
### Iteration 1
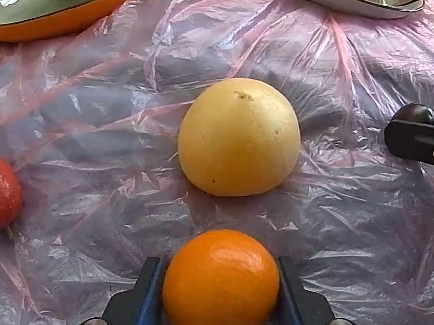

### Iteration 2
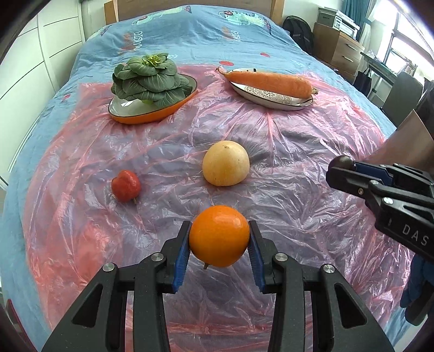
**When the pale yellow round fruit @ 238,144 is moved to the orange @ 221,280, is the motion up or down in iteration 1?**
down

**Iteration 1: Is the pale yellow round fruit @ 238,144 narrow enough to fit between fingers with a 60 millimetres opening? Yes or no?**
yes

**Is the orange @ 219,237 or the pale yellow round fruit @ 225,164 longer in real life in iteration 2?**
pale yellow round fruit

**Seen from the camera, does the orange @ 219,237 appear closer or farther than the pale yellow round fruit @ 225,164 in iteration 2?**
closer

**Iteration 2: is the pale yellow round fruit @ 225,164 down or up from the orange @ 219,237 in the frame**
up

